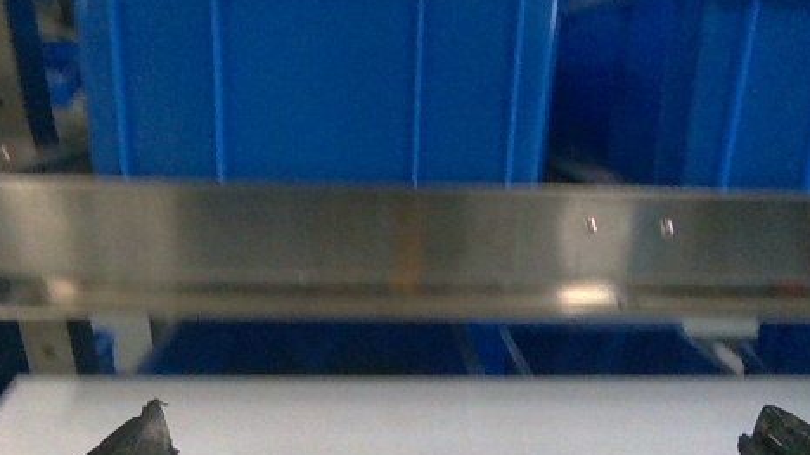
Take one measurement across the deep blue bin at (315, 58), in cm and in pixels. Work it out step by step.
Physical size ≈ 30.7 cm
Edges: (82, 53), (553, 65)
Apparent size = √((553 - 82)² + (65 - 53)²) = 471 px
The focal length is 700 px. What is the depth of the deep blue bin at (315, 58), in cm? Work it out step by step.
Distance from the camera = focal length · physical size / apparent size = 700 · 30.7 / 471 = 45.6 cm
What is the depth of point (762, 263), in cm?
52.1
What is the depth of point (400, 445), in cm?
50.9
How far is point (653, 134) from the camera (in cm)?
53.9
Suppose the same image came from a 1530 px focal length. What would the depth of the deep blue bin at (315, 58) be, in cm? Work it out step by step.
Distance from the camera = focal length · physical size / apparent size = 1530 · 30.7 / 471 = 99.7 cm
